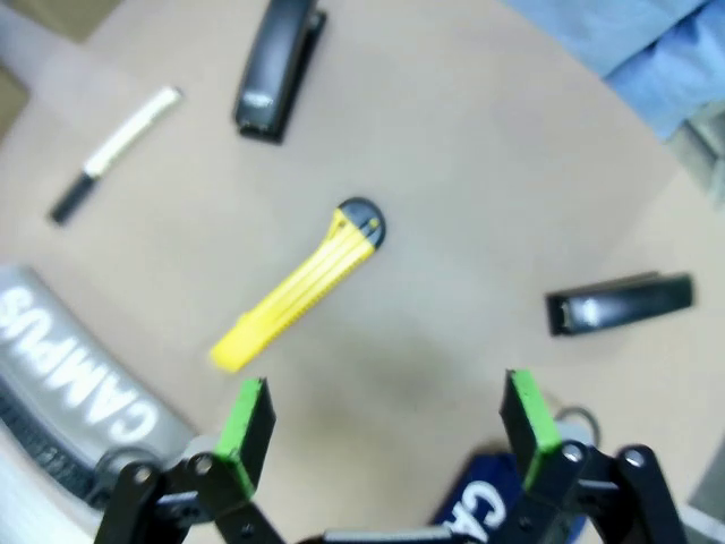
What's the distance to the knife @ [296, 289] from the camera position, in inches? Somewhere near 10.2 inches.
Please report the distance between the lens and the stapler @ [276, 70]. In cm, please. It's 23.3 centimetres away.
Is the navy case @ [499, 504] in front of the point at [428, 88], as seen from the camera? Yes
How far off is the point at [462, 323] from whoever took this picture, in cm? It's 27.6 centimetres away.
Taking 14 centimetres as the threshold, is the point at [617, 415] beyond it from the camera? Yes
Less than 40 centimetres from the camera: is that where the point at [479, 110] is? Yes
